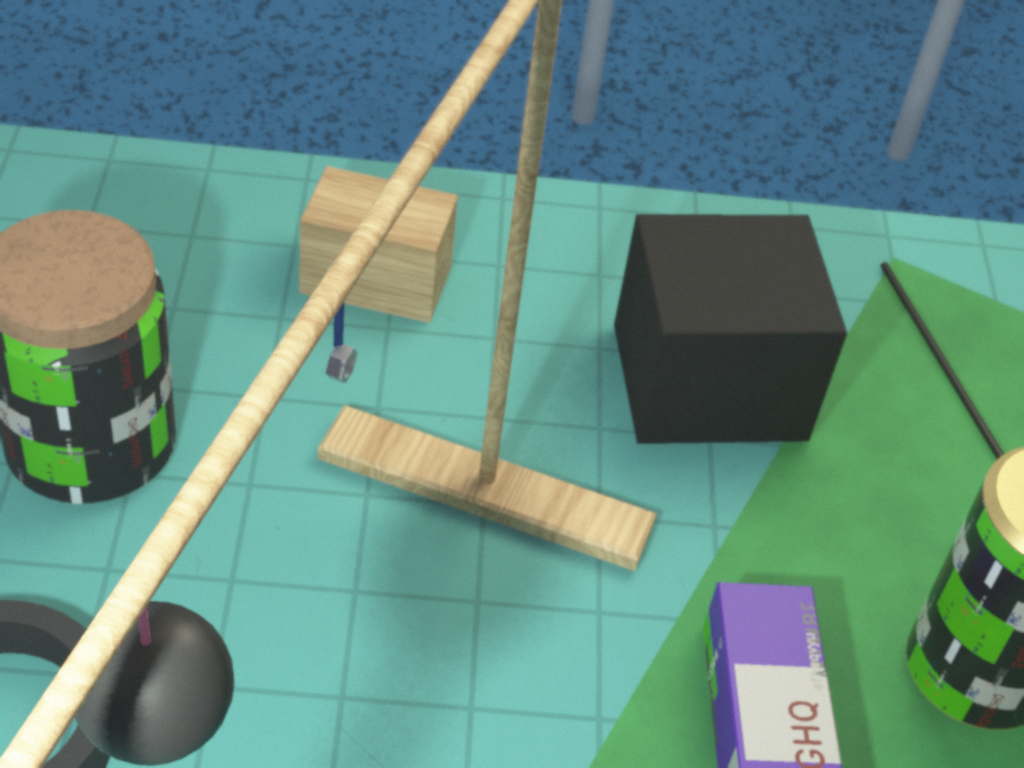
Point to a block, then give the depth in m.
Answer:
(400,259), 0.826 m

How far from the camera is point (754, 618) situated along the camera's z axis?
27.61 inches

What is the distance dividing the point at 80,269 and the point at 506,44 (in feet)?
0.835

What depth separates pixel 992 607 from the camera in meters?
0.661

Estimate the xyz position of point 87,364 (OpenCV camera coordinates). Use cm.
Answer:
(-17.7, -0.8, 68.3)

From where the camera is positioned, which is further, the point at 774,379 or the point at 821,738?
the point at 774,379

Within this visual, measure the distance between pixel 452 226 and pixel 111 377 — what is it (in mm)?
225

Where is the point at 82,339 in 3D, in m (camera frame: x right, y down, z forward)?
(-0.177, -0.018, 0.676)

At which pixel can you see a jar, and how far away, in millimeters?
(83,358), 682 millimeters

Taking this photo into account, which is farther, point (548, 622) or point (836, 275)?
point (836, 275)

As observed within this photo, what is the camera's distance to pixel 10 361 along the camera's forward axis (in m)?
0.685

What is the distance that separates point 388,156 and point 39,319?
122.1 cm

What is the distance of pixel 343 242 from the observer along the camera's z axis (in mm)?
826

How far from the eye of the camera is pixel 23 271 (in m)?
0.687

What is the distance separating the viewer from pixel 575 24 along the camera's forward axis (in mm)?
2075

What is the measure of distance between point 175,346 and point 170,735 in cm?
45.9

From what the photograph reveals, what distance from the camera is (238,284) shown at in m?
0.861

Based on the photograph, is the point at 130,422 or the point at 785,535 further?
the point at 785,535

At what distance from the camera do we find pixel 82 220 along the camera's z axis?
711 millimetres
